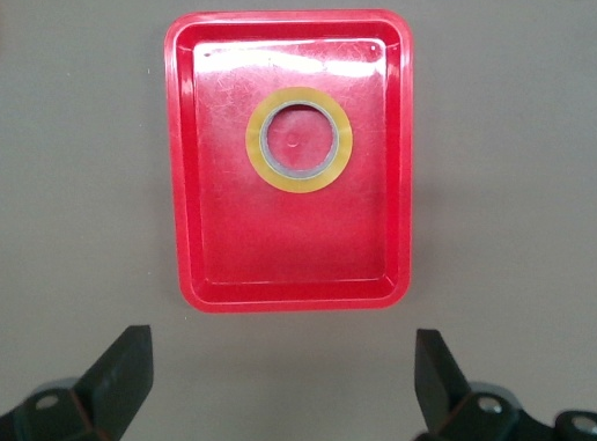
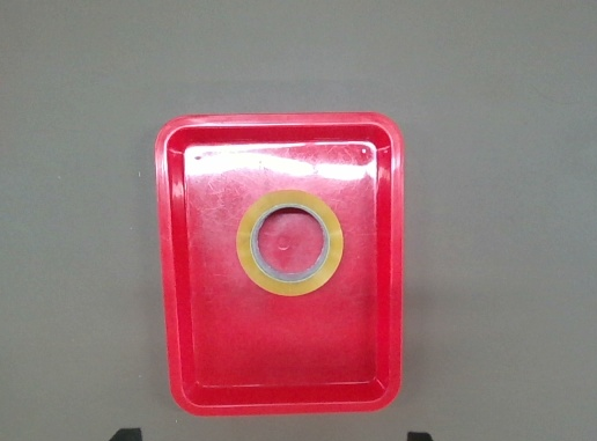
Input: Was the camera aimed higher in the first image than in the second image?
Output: no
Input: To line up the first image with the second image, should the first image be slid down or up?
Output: down
